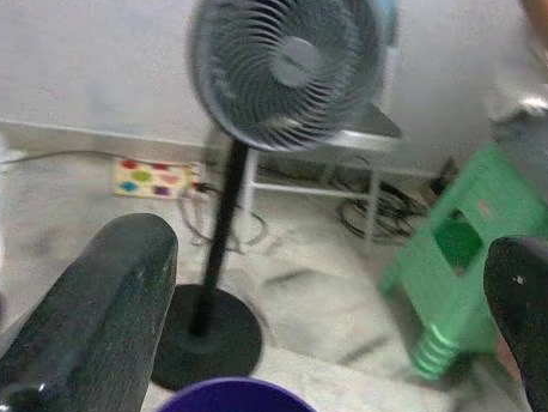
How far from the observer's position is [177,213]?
1.338m

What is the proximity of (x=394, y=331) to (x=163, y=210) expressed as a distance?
679 millimetres

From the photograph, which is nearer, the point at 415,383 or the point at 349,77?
the point at 349,77

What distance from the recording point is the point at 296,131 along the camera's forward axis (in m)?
0.664

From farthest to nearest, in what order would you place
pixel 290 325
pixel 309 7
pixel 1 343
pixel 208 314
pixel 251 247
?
pixel 251 247 → pixel 290 325 → pixel 208 314 → pixel 309 7 → pixel 1 343

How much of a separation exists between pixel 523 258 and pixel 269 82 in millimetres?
569

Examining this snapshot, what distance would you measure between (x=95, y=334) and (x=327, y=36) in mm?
608

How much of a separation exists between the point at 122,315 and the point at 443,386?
3.914 ft

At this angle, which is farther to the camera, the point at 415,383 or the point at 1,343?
the point at 415,383

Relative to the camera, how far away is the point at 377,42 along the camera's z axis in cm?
63.1

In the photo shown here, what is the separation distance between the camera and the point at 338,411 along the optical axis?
3.254ft

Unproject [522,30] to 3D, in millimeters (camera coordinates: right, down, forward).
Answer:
(466, -329, 900)

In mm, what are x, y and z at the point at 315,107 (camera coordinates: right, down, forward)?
(56, -131, 657)

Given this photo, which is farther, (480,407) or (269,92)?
(480,407)

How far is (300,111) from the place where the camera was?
65.6cm

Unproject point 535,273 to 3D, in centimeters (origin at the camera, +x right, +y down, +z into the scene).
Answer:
(4.5, 1.2, 8.2)

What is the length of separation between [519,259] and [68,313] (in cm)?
7.6

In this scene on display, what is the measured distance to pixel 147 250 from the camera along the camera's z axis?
8.2 centimetres

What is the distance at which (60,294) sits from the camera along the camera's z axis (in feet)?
0.226

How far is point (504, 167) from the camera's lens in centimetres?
100.4

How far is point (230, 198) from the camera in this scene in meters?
0.831

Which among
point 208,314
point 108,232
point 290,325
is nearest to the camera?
point 108,232
